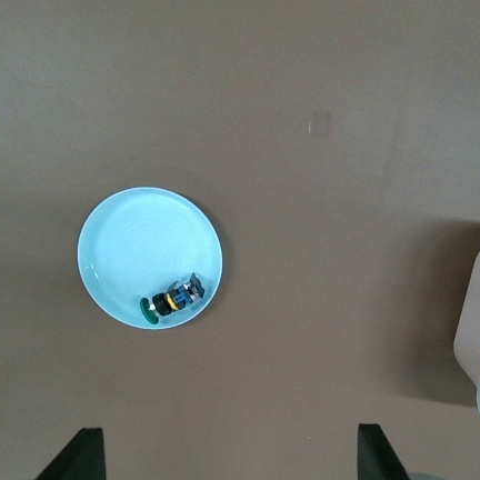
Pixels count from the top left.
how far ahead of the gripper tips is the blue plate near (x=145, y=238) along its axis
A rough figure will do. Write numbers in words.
forty centimetres
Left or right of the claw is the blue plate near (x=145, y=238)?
left
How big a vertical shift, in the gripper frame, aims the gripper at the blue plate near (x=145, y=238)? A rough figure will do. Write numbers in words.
up by seven centimetres
